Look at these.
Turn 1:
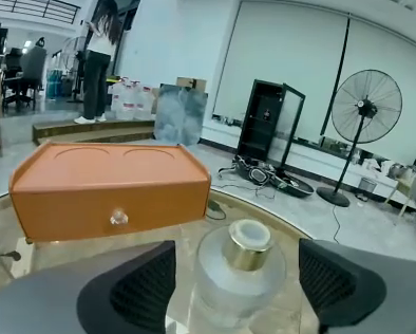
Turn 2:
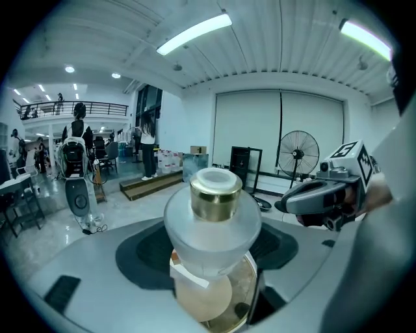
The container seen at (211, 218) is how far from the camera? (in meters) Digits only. 0.08
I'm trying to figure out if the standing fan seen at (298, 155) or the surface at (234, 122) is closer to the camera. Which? standing fan seen at (298, 155)
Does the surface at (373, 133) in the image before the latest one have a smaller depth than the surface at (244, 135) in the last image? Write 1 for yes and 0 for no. 1
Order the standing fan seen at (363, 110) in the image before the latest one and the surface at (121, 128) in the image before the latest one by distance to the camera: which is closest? standing fan seen at (363, 110) in the image before the latest one
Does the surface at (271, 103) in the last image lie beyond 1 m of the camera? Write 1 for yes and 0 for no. 1
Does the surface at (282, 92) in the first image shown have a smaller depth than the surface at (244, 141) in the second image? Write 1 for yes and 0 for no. 1
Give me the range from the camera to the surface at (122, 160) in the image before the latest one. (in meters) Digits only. 0.23
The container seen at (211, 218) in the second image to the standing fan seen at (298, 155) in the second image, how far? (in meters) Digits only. 1.97
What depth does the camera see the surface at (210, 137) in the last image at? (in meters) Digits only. 2.75
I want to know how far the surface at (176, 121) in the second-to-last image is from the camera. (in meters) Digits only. 2.12
